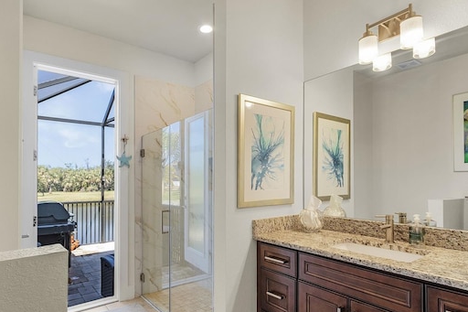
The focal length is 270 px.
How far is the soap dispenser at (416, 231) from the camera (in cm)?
164.3
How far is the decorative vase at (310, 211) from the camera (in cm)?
205.9
